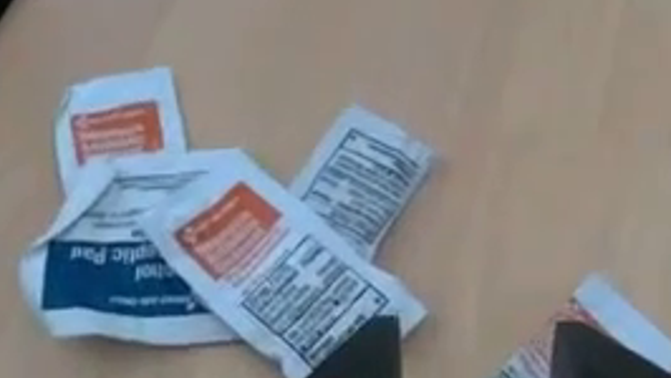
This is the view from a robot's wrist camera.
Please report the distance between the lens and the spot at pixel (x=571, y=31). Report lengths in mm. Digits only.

213

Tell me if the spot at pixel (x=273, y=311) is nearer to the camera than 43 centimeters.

yes

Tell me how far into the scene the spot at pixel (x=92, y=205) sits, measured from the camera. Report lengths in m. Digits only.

0.194

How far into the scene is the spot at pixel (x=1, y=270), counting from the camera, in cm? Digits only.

19.7

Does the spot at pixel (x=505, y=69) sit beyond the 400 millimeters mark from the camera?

no

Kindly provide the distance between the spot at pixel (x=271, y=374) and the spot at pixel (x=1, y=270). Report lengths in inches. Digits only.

2.8

